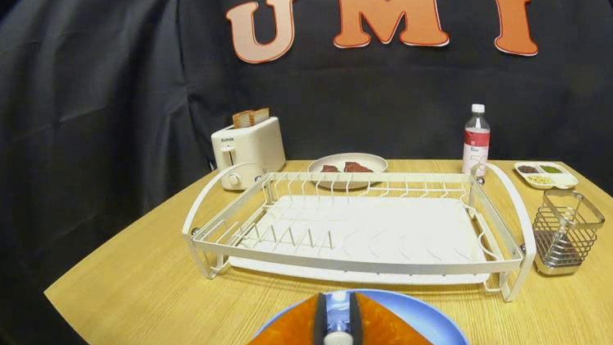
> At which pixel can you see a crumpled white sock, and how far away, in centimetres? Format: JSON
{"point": null, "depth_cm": null}
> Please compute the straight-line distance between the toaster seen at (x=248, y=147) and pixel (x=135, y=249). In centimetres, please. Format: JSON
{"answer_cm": 34.2}
